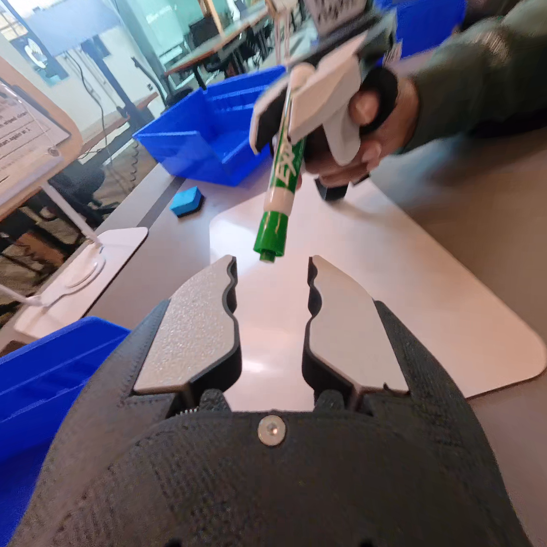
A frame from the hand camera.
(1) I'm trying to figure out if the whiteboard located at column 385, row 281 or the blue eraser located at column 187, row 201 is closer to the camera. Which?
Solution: the whiteboard
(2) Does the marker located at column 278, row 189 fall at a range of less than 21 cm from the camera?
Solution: yes
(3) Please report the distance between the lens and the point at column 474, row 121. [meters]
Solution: 0.237 m
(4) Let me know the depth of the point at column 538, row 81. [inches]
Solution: 8.4 in
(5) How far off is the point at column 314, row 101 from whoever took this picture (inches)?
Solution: 4.7 in
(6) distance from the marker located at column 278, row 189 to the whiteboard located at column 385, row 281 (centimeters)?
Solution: 13.6 cm
